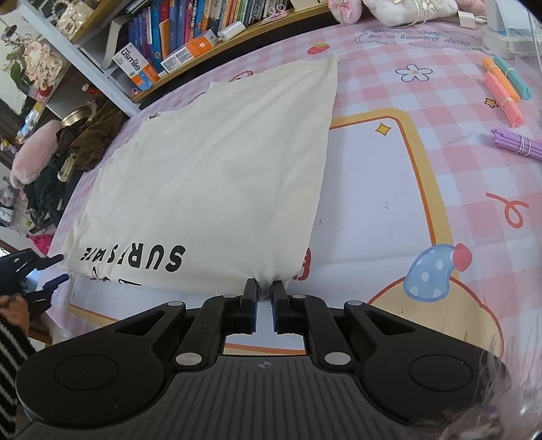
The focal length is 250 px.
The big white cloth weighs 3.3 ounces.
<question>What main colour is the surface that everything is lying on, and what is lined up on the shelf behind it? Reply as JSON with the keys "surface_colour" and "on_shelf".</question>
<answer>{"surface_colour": "pink", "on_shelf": "books"}</answer>
<question>Estimate depth: point (190, 21). Round it. Reply in plain English.</question>
<answer>It's 17 in away.</answer>
<question>Depth comparison between the pink checked mat seen at (457, 176) and point (366, 163): which is farther? Reply in plain English.</question>
<answer>Point (366, 163) is deeper.</answer>
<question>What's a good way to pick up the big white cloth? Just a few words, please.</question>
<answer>Pinch an edge and lift gently</answer>
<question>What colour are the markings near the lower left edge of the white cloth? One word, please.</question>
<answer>Black</answer>
<question>In this picture, how far from the camera is point (331, 203)? Round it. Reply in plain English.</question>
<answer>About 7 in from the camera.</answer>
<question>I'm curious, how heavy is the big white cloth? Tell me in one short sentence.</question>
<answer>The big white cloth weighs 3.3 ounces.</answer>
